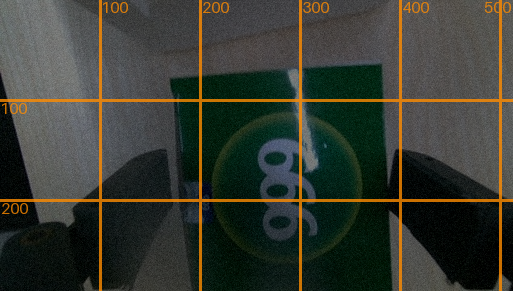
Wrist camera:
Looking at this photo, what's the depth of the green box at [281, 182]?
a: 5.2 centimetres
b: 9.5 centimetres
b
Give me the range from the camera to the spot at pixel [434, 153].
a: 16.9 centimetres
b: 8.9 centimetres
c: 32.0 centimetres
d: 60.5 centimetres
a
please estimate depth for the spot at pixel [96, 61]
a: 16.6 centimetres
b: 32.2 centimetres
a
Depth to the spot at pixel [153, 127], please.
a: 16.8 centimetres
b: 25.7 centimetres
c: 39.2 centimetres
a
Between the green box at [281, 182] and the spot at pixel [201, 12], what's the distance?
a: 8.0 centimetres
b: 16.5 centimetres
a
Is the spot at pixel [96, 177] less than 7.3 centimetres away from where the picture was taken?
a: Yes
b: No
b
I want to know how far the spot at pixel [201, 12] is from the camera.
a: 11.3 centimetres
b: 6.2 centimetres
a
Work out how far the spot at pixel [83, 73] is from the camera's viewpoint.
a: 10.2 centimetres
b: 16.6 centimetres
b
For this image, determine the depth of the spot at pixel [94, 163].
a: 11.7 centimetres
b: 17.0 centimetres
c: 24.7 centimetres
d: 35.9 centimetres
b
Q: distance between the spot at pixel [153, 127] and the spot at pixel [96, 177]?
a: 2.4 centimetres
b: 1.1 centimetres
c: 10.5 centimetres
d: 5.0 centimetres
d
